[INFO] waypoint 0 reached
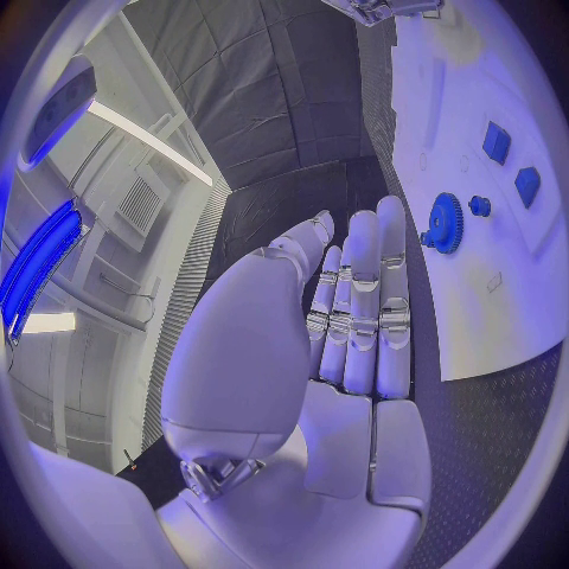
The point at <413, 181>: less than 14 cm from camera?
no
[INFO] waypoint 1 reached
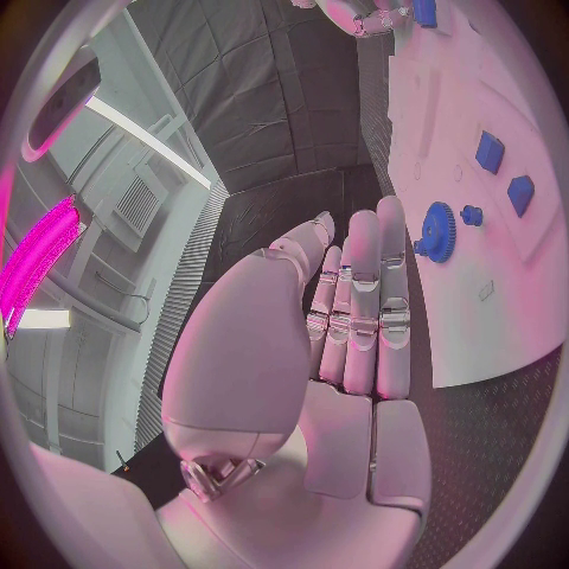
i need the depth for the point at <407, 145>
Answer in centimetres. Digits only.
19.7
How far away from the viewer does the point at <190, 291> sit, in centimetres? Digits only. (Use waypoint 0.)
112.9
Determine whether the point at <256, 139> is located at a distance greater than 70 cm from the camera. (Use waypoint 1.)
yes
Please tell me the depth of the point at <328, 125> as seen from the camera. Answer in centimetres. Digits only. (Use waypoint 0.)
90.4
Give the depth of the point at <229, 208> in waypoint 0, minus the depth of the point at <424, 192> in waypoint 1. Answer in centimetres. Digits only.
109.9
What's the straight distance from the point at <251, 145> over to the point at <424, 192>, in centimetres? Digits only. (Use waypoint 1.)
126.9
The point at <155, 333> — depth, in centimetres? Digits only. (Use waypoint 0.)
111.2
